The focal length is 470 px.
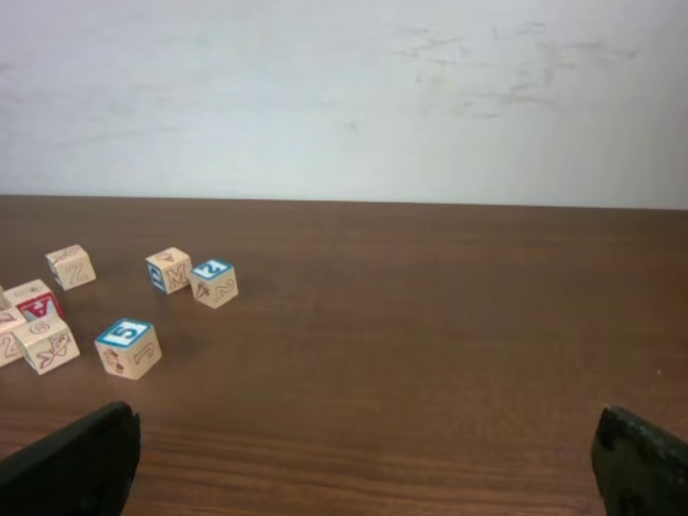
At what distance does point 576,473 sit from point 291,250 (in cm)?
34.5

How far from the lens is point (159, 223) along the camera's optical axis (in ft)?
1.97

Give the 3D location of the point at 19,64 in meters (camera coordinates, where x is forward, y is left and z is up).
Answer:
(0.610, 0.411, 0.246)

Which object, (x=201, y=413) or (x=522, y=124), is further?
(x=522, y=124)

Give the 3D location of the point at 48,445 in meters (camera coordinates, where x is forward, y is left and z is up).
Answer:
(0.074, 0.045, -0.029)

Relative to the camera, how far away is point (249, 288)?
46.0 cm

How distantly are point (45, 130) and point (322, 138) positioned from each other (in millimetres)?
379

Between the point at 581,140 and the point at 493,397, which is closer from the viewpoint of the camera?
the point at 493,397

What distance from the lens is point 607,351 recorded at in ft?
1.19

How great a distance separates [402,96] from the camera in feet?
1.86

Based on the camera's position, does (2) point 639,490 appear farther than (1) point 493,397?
No

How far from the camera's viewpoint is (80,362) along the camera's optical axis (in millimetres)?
375

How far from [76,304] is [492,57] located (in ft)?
1.67

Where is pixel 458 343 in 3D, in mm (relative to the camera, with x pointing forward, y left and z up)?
(377, -93, -69)

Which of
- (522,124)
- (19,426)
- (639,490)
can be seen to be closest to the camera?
(639,490)

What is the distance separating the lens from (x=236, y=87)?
1.931 ft

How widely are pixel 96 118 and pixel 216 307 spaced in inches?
14.54

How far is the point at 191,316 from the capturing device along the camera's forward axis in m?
0.42

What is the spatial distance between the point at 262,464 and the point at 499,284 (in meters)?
0.28

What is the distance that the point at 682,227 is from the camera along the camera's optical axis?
0.54 meters

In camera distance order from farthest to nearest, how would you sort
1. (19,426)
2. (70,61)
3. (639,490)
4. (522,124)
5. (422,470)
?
(70,61) → (522,124) → (19,426) → (422,470) → (639,490)

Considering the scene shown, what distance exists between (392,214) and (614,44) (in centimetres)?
31.5

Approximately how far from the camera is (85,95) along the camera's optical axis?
2.032ft
